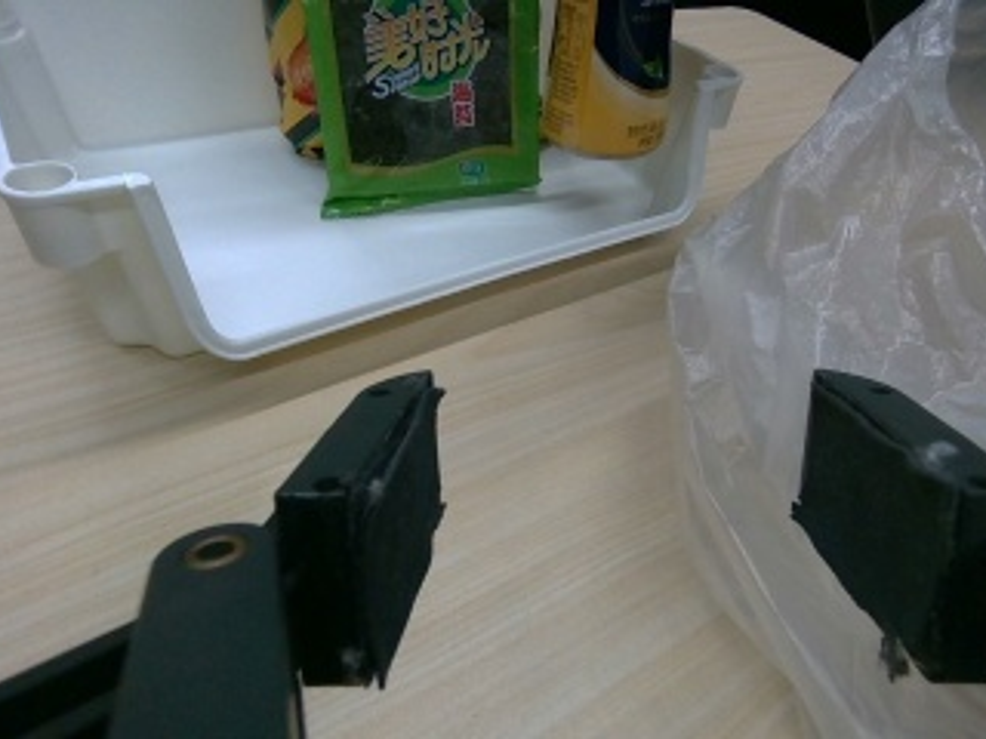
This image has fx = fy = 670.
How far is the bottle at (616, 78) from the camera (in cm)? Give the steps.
Actual size ≈ 5.3 cm
Endpoints: (550, 78), (670, 78)
Size in pixels = 670 - 550 = 120 px
Depth = focal length × actual size / size in pixels = 670 × 5.3 / 120 = 29.6 cm
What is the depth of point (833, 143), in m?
0.17
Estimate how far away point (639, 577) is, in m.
0.21
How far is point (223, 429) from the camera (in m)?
0.23
